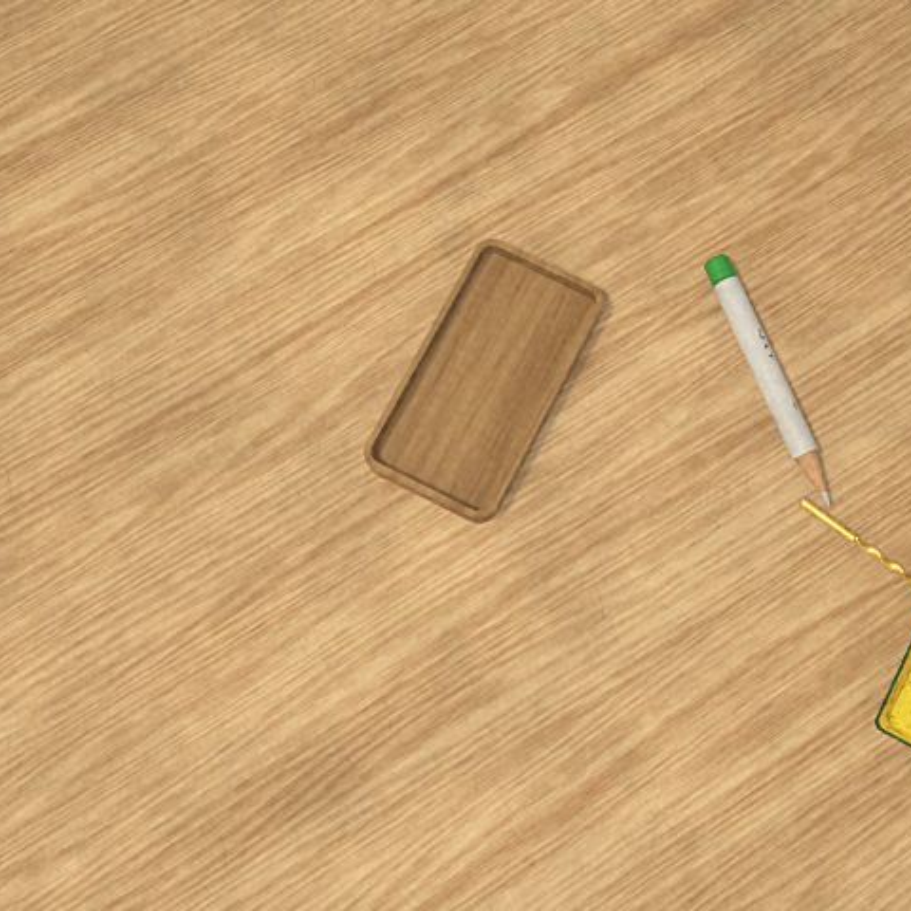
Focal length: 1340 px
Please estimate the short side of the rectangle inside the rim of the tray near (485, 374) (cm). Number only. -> 5.1
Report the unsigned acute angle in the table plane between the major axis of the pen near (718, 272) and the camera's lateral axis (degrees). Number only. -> 69
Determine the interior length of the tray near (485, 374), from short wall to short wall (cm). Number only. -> 10.1
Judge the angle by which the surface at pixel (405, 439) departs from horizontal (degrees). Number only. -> 0
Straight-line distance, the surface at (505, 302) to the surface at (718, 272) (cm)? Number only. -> 8.6
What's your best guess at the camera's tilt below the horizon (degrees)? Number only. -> 74
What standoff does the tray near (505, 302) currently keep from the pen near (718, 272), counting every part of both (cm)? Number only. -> 4.5
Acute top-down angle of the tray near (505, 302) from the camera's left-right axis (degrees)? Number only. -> 62
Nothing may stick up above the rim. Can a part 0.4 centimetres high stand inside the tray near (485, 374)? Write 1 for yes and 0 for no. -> 1
